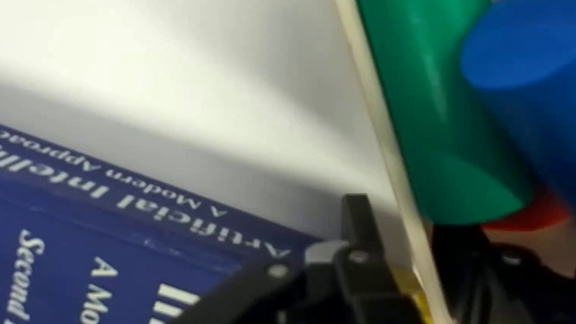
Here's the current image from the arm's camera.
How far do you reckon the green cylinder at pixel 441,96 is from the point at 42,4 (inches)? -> 5.4 in
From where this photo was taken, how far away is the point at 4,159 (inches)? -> 6.9 in
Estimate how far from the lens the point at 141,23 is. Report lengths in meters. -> 0.189 m
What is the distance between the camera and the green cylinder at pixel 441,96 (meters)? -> 0.123 m
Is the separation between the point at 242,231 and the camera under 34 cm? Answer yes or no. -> yes
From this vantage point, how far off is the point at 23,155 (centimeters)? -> 18.3 cm
